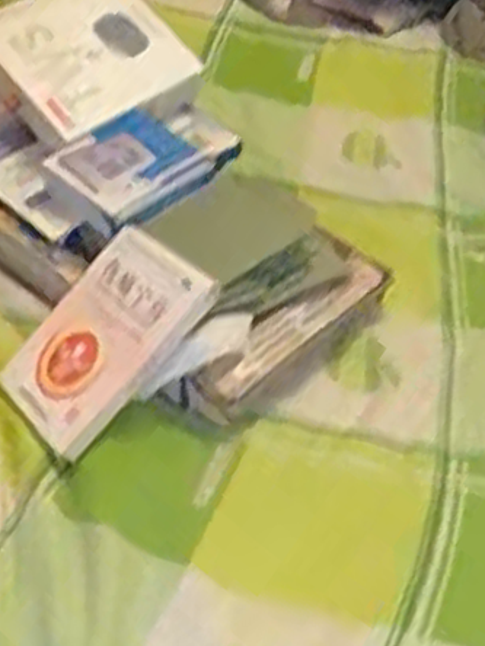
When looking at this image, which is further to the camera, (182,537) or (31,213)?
(31,213)

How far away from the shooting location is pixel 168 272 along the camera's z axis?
762mm

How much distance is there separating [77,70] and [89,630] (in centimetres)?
50.6

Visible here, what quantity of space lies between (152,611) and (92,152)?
1.269 ft

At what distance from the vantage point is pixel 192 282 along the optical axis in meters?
0.750

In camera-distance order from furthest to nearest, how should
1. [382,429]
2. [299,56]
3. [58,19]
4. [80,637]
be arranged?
1. [299,56]
2. [58,19]
3. [382,429]
4. [80,637]

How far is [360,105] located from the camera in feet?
3.654

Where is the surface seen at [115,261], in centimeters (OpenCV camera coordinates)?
(-10.3, -5.0, 79.8)

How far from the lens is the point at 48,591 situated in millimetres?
703

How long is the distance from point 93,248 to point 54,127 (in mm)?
133

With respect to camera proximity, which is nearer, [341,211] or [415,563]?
[415,563]

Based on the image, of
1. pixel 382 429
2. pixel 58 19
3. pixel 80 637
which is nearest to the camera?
pixel 80 637

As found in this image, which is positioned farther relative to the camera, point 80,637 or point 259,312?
point 259,312

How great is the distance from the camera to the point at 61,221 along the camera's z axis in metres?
0.856

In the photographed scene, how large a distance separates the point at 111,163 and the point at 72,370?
193 mm

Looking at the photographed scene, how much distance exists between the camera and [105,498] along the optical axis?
735 mm

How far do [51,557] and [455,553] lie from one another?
0.287 metres

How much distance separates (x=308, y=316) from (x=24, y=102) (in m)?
0.329

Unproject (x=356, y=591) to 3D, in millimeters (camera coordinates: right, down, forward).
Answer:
(85, 198, 761)

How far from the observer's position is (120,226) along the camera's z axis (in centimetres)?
81.4

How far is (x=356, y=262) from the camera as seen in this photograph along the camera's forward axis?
872 mm

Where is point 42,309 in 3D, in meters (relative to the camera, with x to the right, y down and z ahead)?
(-0.169, -0.012, 0.836)

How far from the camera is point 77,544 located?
0.718 m
